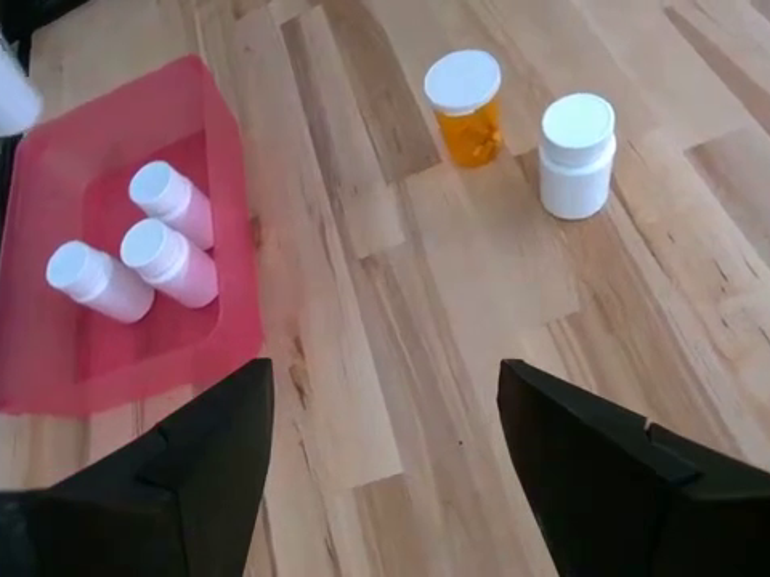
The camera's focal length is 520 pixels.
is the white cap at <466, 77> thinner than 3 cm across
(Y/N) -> N
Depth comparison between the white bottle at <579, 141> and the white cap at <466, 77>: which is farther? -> the white cap
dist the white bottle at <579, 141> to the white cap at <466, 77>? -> ~8.5 cm
